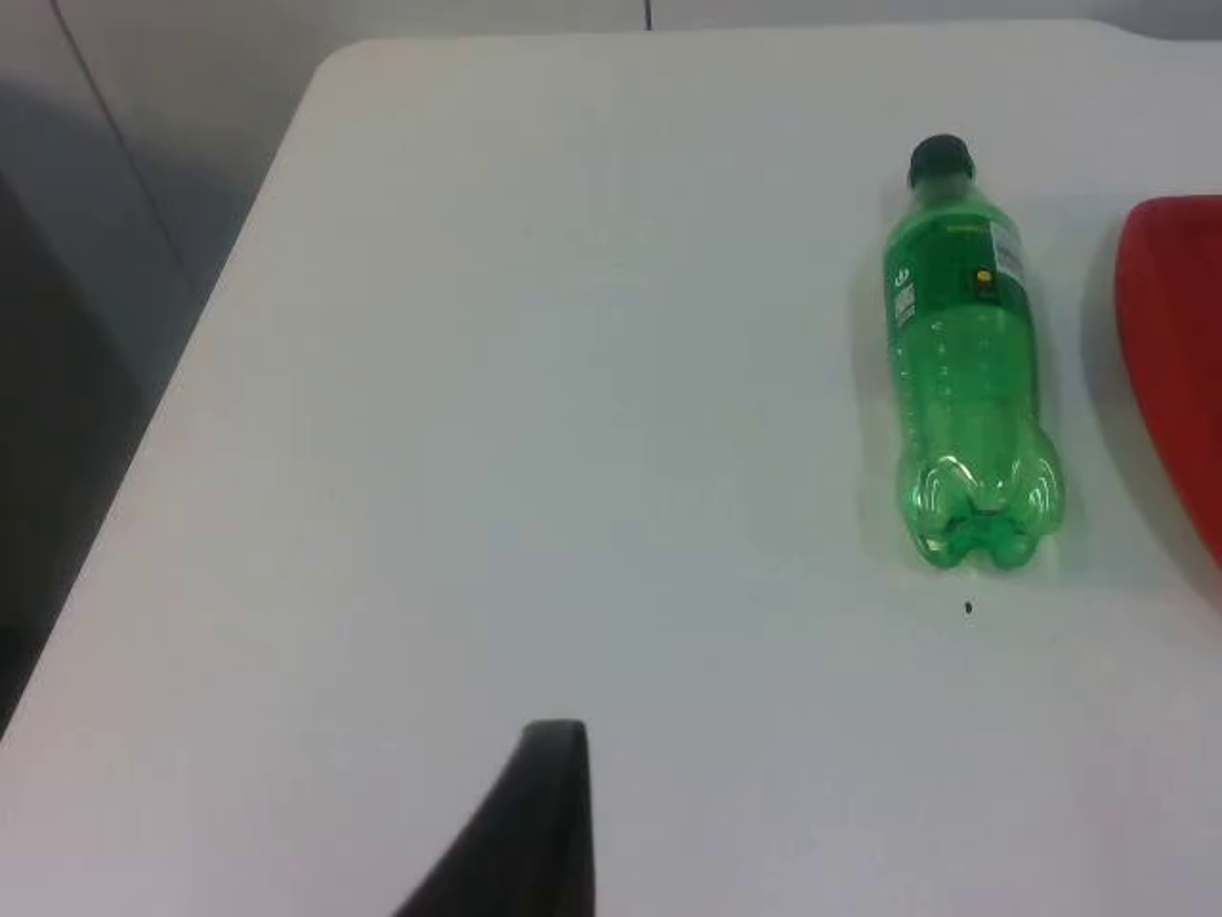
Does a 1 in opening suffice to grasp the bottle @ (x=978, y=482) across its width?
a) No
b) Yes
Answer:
a)
